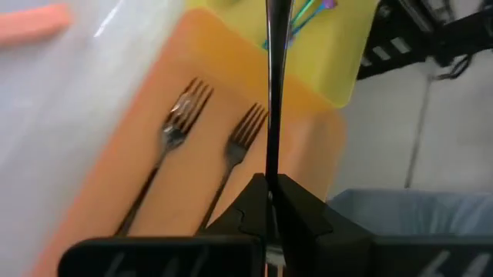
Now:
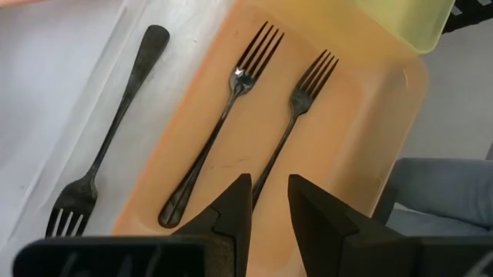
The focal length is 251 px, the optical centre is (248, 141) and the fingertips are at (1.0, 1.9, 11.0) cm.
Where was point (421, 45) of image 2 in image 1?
[338, 100]
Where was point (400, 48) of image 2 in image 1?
[321, 102]
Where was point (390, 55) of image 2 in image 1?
[313, 107]
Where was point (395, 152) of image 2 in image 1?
[324, 193]
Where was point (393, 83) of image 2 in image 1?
[318, 131]
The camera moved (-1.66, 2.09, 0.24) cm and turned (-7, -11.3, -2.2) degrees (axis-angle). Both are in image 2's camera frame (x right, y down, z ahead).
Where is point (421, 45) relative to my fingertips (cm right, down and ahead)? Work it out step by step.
Match in image 1: (338, 100)
Lens distortion: small, but the shift is too small to rely on once the turn is undone
Estimated depth ≈ 23.6 cm
Right of the camera ≈ 16.5 cm
Down from the camera ≈ -9.2 cm
Offset = (right, down, depth) - fingertips = (16.5, -9.2, 23.6) - (1.0, 1.9, 11.0) = (15.5, -11.1, 12.6) cm
If I closed now, would that point be between the fingertips? no
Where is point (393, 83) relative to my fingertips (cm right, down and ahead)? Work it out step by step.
Match in image 1: (318, 131)
Lens distortion: small
Corrected for the turn = (318, 131) rotated by (7, 11.3, 2.2) degrees = (378, 102)
Disparity in y = 102 - 83 = 19 px
Pixels from centre = 102 - 141 = -39 px
Depth = (focal length * move down - pixels from centre * move ahead) / disparity = (251 * 2.09 - (-39) * 0.24) / 19 = (524.59 - (-9.36)) / 19 = 533.95 / 19 = 28.1 cm
Right of the camera ≈ 16.4 cm
Down from the camera ≈ -6.6 cm
Offset = (right, down, depth) - fingertips = (16.4, -6.6, 28.1) - (1.0, 1.9, 11.0) = (15.4, -8.5, 17.1) cm
If I closed now, would that point be between the fingertips? no
